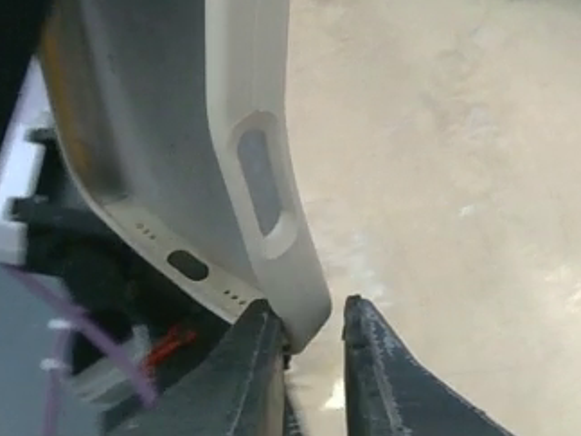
I need to know which is nearer the camera, pixel (2, 296) or pixel (44, 420). Return JSON.
=> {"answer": "pixel (44, 420)"}
How much distance separates the camera from pixel (393, 359) (cm)? No need to be exact. Return JSON.
=> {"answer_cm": 11}
camera to pixel (96, 287) distance pls
In cm, please. No need to be exact. Return JSON.
=> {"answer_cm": 44}
Give an estimate of the distance between pixel (393, 359) and pixel (2, 296). In cm, please. No need to be exact. Return JSON.
=> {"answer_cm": 57}
